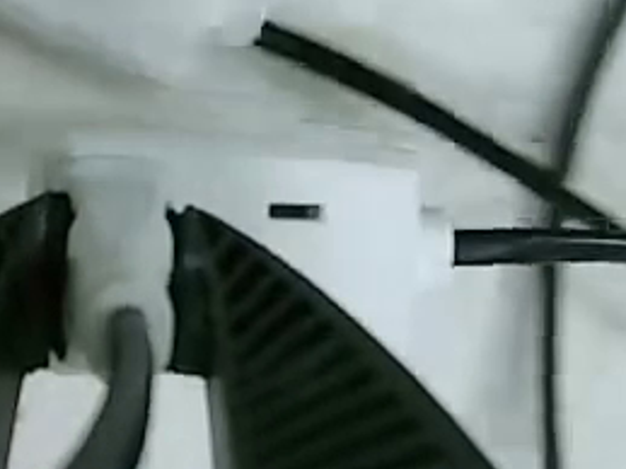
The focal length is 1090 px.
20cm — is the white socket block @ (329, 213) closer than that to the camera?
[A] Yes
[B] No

[A]

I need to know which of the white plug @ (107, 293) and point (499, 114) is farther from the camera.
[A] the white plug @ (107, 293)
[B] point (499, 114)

[B]

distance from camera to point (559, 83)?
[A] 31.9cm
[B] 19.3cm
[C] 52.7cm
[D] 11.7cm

[B]

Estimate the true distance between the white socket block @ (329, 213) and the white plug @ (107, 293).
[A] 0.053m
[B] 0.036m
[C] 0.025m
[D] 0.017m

[B]

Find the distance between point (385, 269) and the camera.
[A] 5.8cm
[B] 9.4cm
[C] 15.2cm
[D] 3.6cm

[C]

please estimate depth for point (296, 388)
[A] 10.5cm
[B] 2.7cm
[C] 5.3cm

[A]

